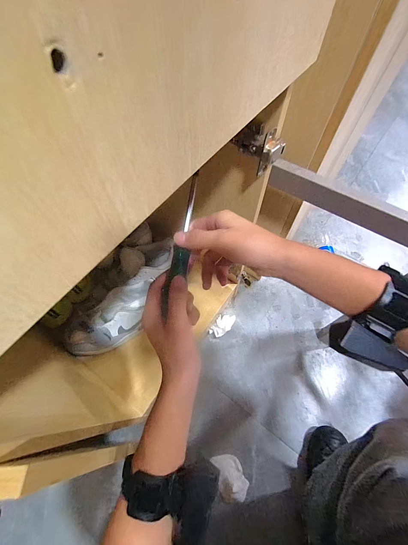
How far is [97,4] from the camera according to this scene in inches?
2.69

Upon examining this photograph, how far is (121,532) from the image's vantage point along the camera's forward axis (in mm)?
238

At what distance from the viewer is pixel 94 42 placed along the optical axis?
2.85 inches

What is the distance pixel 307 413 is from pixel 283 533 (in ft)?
0.755

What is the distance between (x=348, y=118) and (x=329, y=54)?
716 millimetres

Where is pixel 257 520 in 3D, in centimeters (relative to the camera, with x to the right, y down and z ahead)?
(11.1, 51.6, 50.0)

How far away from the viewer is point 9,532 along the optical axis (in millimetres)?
499

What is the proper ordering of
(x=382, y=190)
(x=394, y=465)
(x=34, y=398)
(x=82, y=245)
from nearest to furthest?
(x=82, y=245)
(x=394, y=465)
(x=34, y=398)
(x=382, y=190)

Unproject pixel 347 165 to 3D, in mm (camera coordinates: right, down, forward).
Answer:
(597, -444, 1002)

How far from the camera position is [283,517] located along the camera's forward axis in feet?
1.638

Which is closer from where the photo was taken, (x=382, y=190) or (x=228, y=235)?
(x=228, y=235)

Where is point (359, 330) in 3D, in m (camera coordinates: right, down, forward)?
(0.158, 0.059, 0.244)

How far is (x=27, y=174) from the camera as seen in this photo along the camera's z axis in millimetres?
76

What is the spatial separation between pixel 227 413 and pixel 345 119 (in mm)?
1031

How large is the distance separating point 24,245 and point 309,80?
1.292ft

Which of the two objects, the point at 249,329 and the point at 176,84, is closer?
the point at 176,84

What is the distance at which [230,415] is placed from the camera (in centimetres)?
59.7

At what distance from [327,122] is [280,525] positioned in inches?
29.38

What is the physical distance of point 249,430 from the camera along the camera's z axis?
58.4 cm

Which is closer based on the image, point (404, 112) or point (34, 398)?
point (34, 398)

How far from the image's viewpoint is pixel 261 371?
0.642 metres

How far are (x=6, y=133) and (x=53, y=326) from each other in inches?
23.89

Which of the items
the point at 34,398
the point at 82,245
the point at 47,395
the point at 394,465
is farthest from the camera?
the point at 47,395
